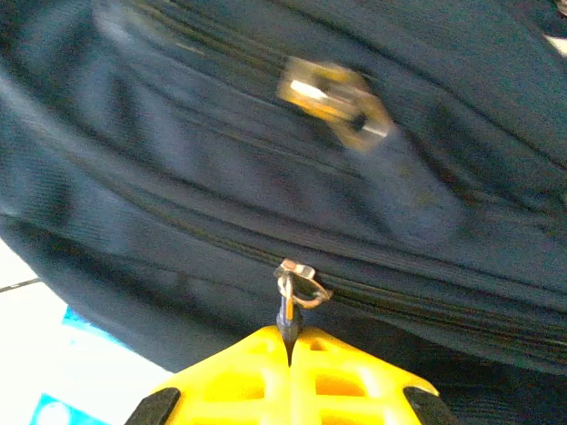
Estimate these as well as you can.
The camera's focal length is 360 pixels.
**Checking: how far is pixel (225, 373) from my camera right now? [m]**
0.070

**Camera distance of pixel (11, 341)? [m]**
0.238

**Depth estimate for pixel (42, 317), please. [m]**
0.240

